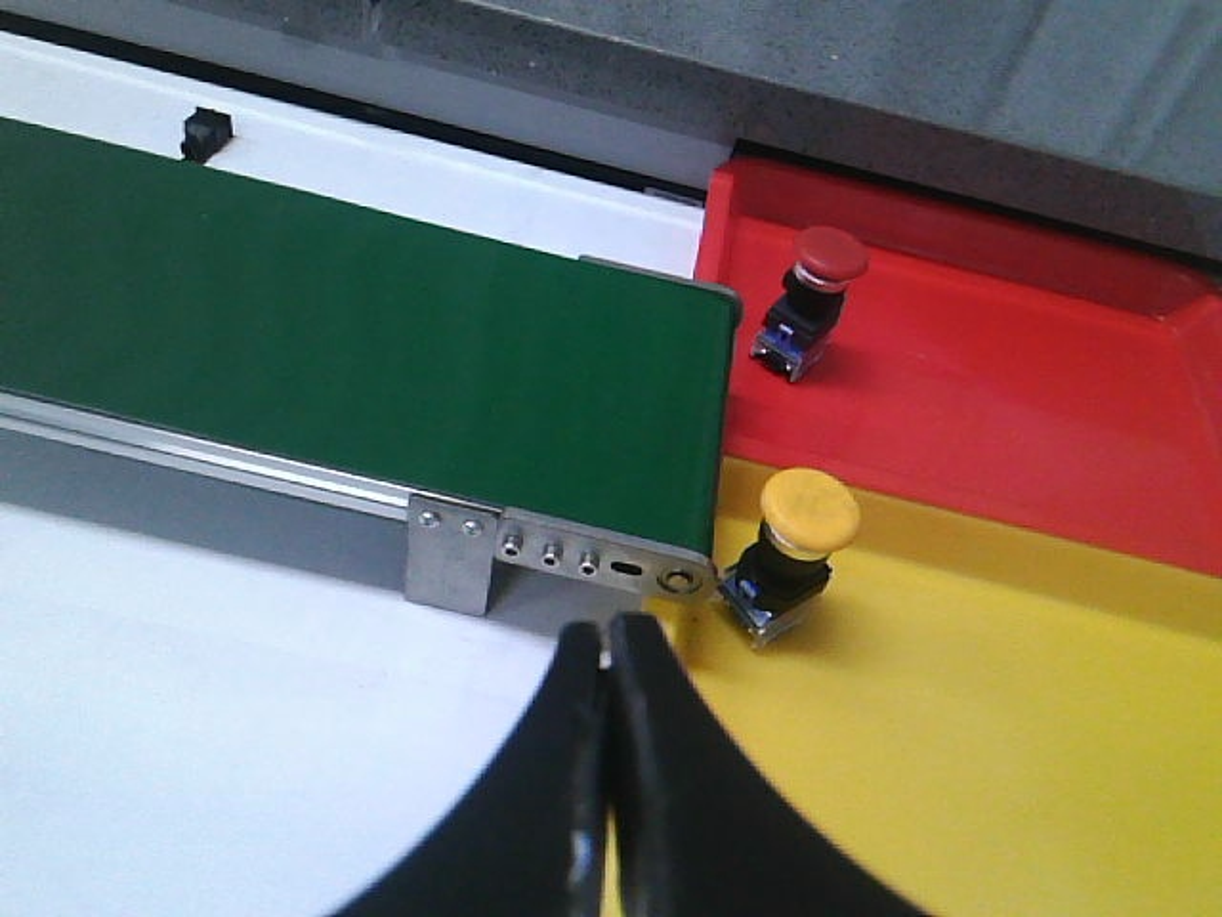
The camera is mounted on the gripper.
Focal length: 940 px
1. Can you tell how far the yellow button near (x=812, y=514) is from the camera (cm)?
34.7 centimeters or so.
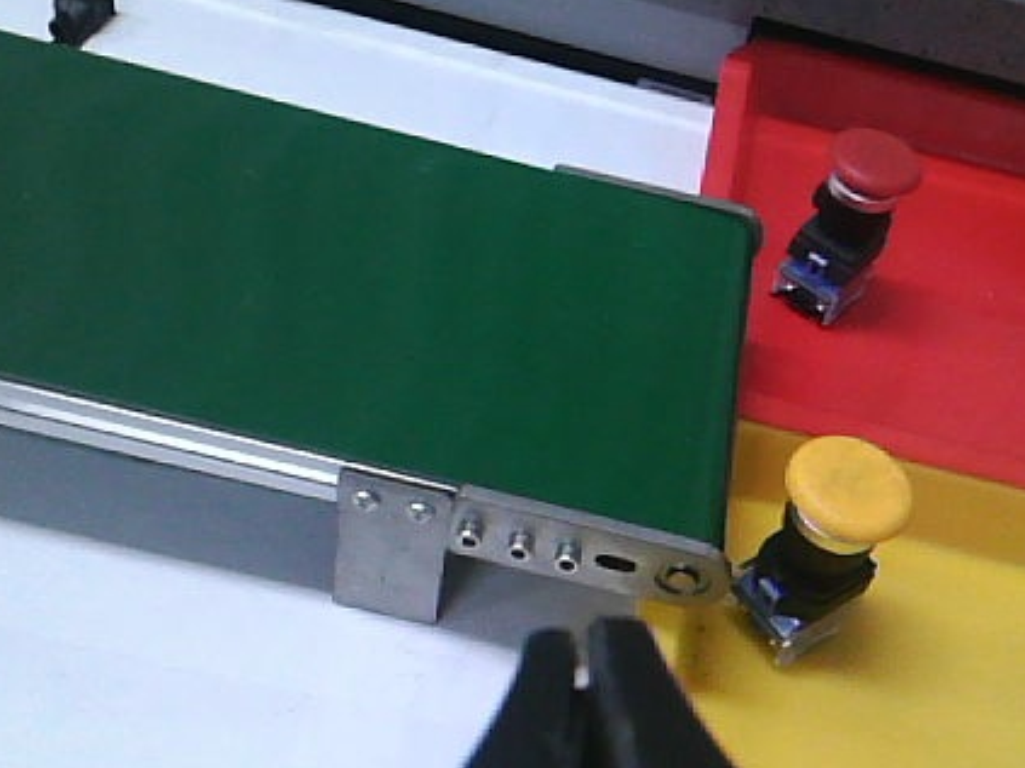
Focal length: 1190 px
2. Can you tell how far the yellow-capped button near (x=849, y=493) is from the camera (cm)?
34.7 centimeters or so.
